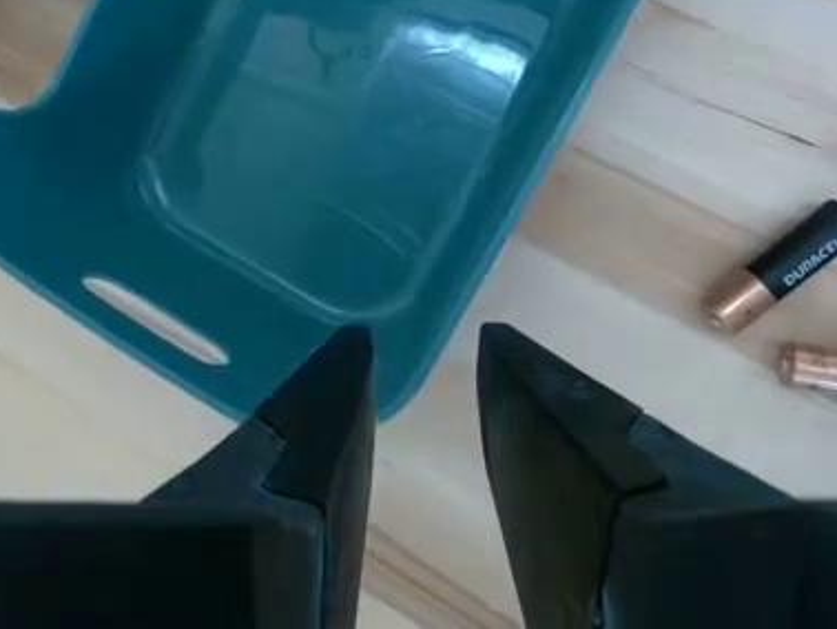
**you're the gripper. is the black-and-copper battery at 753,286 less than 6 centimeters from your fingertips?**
No.

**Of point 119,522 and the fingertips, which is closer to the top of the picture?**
The fingertips are nearer the top of the picture than point 119,522.

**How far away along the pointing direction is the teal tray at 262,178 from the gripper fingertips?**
14.7 centimeters in the pointing direction.

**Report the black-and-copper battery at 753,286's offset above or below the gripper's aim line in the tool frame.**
You'd move 3.1 centimeters down.

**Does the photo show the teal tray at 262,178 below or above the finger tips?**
The teal tray at 262,178 appears above the finger tips in the photo.

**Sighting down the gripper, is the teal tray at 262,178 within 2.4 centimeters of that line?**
No.

